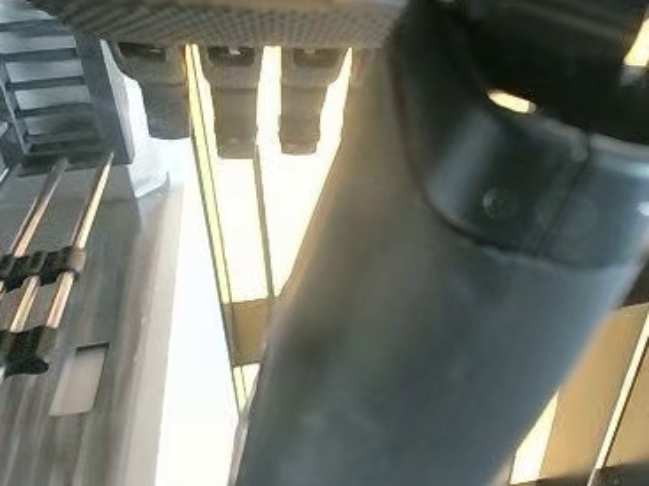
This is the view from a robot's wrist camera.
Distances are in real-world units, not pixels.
range the spot at (94, 4) to the spot at (292, 13):
25 mm
the spot at (404, 391) camera depth:
64 mm
range to the spot at (94, 4):
64 mm
the spot at (575, 37) depth (from camera):
55 mm
the spot at (404, 391) → the spot at (301, 318) length:
14 mm
the spot at (534, 398) depth:
63 mm
